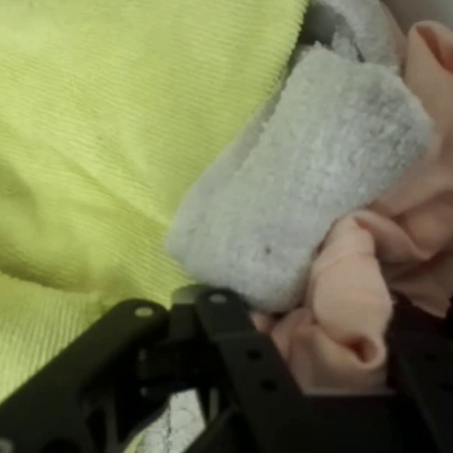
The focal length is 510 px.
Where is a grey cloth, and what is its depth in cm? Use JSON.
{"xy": [311, 162], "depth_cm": 13.0}
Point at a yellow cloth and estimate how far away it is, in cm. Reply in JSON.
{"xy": [48, 93], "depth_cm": 16.8}
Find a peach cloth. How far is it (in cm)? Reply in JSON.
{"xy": [353, 294], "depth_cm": 11.9}
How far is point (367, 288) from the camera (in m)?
0.12
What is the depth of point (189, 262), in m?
0.14
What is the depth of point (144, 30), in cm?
15.2
